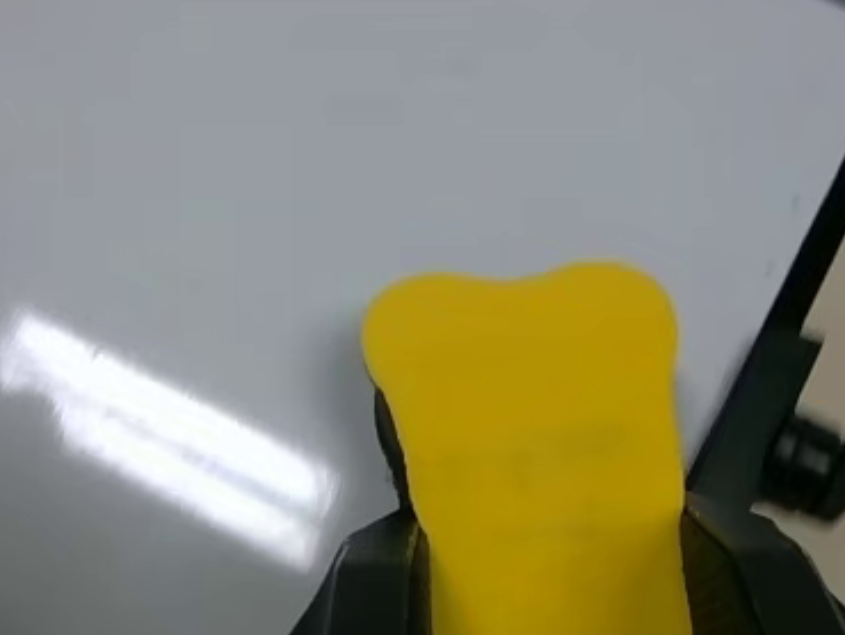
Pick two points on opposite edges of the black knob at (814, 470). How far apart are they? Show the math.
True size ≈ 1.3 cm
Endpoints: (800, 514), (829, 428)
Apparent size = √((829 − 800)² + (514 − 428)²) = 91 px
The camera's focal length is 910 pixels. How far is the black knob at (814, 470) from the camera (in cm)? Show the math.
Distance from the camera = focal length × true size ÷ apparent size = 910 × 1.3 ÷ 91 = 13.0 cm
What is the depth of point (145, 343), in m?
0.120
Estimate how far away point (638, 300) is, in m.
0.109
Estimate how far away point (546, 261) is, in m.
0.126
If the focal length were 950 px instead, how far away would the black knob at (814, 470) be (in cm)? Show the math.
Distance from the camera = focal length × true size ÷ apparent size = 950 × 1.3 ÷ 91 = 13.6 cm
